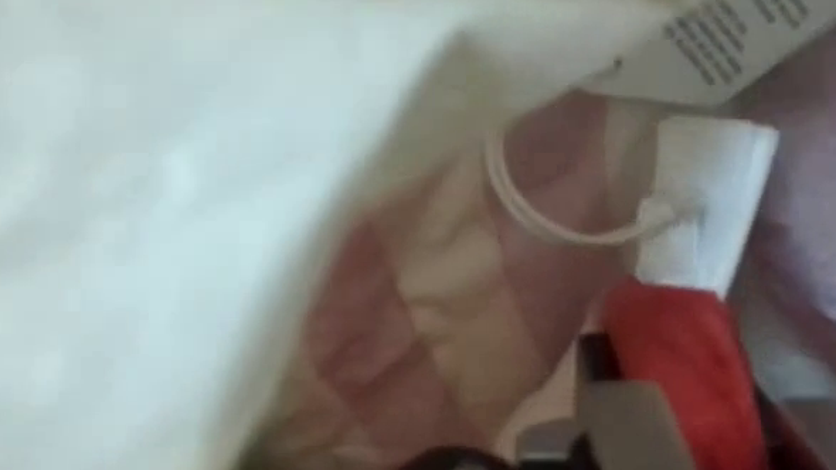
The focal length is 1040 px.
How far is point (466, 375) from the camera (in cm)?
19.6
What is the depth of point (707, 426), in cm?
13.1
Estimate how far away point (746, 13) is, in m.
0.161
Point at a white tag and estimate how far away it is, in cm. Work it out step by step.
Pixel: (721, 183)
Edge pixels: (653, 191), (753, 215)
Size in pixels = sqrt((753 - 653)^2 + (215 - 191)^2) = 103 px
Real size: about 1.7 cm
Distance from the camera = focal length * real size / size in pixels = 1040 * 1.7 / 103 = 17.2 cm
